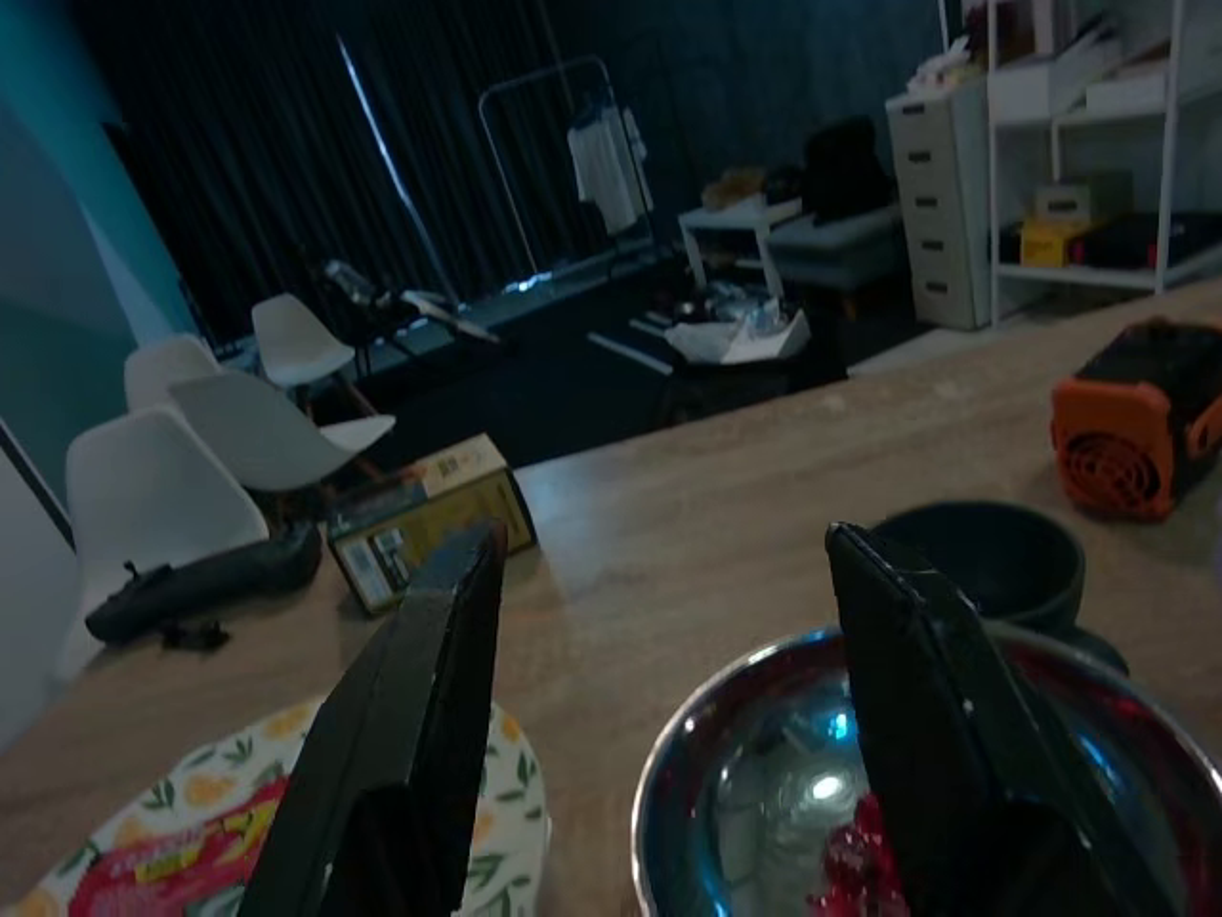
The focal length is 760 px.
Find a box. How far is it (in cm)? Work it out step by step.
Position in the image: (384, 526)
Edge pixels: (340, 564), (515, 484)
Size in the image = √((515 − 340)² + (564 − 484)²) = 192 px
Physical size ≈ 13.1 cm
Depth = focal length × physical size / size in the image = 760 × 13.1 / 192 = 51.9 cm
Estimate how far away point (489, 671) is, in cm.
9.3
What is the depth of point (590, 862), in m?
0.301
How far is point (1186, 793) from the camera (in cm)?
19.7
